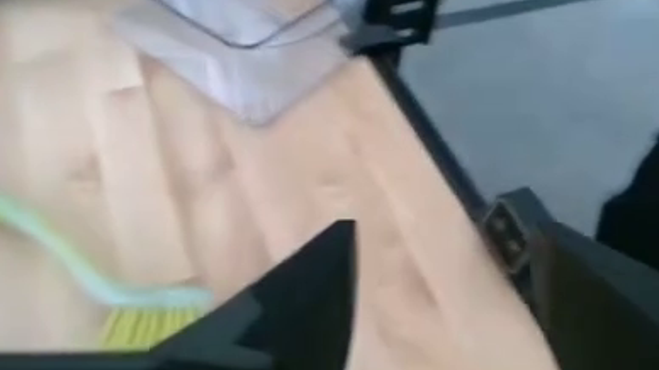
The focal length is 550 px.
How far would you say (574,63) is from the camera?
1.783 metres

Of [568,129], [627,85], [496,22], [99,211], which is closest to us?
[99,211]

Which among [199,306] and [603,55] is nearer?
[199,306]

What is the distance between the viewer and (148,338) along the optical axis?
330 mm

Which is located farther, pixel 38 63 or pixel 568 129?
pixel 568 129

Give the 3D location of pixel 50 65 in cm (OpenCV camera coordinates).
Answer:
(-23.5, -10.2, 49.1)

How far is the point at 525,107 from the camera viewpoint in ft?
5.398

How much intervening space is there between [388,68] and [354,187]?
0.142 m

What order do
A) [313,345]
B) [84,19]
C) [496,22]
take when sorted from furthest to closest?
[496,22] > [84,19] > [313,345]

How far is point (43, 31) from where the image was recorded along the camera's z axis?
0.516 m

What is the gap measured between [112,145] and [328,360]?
40.2 centimetres

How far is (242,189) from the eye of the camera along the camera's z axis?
0.427 meters

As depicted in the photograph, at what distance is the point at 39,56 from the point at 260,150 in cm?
21.5

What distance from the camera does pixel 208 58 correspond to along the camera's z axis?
42.0cm

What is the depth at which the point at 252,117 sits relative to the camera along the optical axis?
0.462 m

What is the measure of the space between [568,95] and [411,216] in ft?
4.878

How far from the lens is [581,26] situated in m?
1.908

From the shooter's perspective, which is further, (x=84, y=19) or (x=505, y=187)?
(x=505, y=187)

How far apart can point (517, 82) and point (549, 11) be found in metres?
0.457

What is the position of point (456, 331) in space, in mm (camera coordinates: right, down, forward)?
(86, 99, 367)

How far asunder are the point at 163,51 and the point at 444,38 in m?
1.503

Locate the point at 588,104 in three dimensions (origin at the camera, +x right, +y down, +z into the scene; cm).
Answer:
(83.4, -25.8, 167.2)

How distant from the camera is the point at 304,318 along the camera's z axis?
0.070 m
